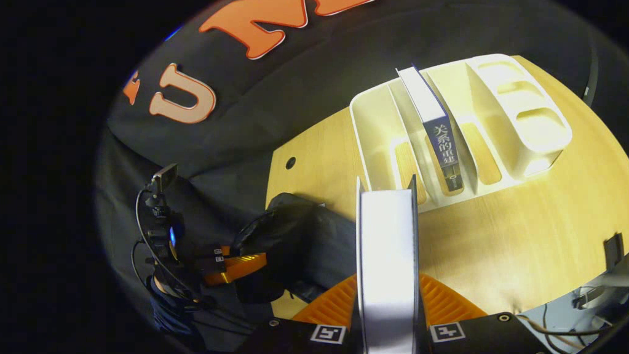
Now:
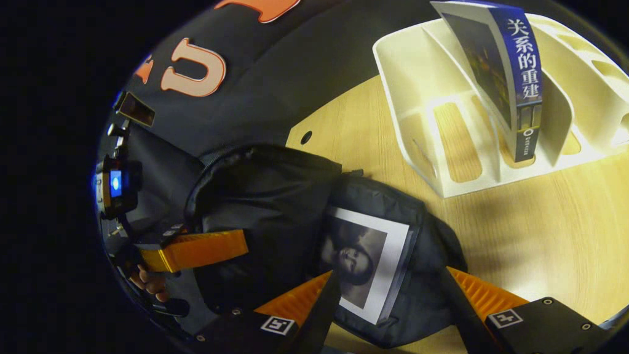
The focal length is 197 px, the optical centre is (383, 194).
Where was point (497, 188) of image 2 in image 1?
[435, 210]
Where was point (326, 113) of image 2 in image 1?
[306, 140]
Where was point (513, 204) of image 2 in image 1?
[446, 222]
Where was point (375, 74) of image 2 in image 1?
[347, 105]
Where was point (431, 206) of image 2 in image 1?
hidden
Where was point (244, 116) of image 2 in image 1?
[232, 142]
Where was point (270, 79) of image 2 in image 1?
[256, 111]
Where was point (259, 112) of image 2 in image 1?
[245, 138]
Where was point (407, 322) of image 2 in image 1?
hidden
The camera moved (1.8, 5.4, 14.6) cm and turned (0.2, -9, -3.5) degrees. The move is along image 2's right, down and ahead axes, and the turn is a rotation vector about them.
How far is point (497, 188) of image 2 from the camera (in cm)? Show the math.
Same point in image 1: (435, 210)
Lens distortion: too large to triangulate
Depth: about 22.7 cm
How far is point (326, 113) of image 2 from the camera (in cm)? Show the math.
Same point in image 1: (306, 140)
Lens distortion: too large to triangulate
Depth: about 56.9 cm
